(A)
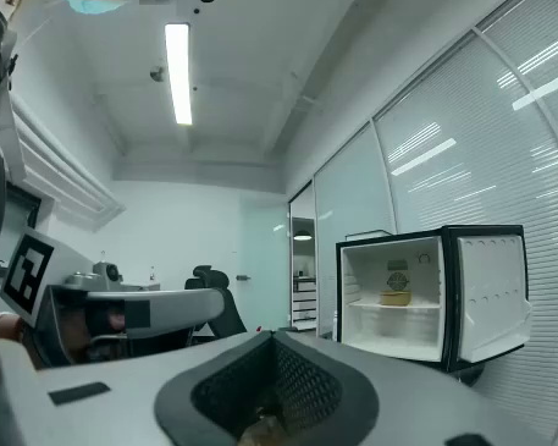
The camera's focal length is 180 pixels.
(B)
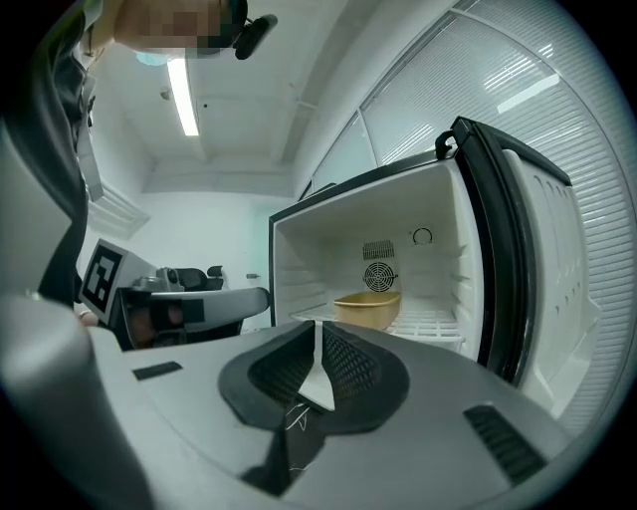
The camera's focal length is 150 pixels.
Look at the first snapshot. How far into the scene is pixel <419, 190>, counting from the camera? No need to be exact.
Approx. 1.0 meters
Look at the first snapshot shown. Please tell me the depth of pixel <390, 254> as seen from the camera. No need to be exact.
Approx. 0.8 meters
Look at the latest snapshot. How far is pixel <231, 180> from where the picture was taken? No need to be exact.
Approx. 2.3 meters
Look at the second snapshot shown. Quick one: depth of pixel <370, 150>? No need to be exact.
Approx. 0.9 meters
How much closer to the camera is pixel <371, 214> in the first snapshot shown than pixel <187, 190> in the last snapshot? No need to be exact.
0.5 meters
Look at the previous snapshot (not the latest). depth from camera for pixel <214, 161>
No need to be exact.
Approx. 3.0 meters
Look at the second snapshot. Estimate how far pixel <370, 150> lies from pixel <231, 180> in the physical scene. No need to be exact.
Approx. 2.4 meters
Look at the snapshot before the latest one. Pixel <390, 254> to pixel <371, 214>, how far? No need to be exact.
Approx. 0.7 meters
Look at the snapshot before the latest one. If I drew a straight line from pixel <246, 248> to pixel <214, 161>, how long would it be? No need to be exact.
Approx. 1.5 meters
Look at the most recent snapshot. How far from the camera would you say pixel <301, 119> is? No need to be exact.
Approx. 1.8 meters
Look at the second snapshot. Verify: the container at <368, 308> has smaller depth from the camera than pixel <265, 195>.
Yep
